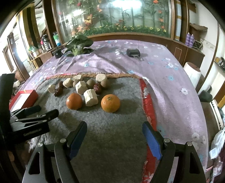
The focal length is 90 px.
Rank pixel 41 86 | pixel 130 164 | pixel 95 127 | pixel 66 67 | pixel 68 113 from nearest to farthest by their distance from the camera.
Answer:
pixel 130 164 → pixel 95 127 → pixel 68 113 → pixel 41 86 → pixel 66 67

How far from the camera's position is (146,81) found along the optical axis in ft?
0.66

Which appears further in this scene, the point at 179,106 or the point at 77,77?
the point at 77,77

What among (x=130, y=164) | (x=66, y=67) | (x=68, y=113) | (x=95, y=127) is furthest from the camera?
(x=66, y=67)

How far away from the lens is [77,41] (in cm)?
32.4

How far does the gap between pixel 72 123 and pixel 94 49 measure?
429 mm

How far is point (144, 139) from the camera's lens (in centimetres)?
12.0

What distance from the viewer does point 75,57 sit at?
36.1 centimetres

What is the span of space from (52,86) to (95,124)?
18.0 cm

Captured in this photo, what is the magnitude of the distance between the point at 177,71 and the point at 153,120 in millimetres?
222

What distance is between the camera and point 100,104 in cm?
17.3

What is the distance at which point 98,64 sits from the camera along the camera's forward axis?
0.27 metres

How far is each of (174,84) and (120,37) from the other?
3.749 ft

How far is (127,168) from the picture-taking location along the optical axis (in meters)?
0.10

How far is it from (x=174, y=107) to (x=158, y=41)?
1257mm

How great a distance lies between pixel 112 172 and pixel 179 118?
6.16 inches

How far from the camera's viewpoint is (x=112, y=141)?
0.409 ft

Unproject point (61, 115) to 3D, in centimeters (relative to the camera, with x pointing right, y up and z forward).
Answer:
(-11.5, -3.5, 16.4)

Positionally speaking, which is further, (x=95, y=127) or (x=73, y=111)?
(x=73, y=111)

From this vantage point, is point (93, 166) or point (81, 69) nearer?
point (93, 166)

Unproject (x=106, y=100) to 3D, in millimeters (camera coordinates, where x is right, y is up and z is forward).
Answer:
(-11, 0, 145)

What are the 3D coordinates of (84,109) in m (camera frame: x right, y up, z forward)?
(-0.059, -0.018, 0.171)

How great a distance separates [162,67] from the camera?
0.817 ft
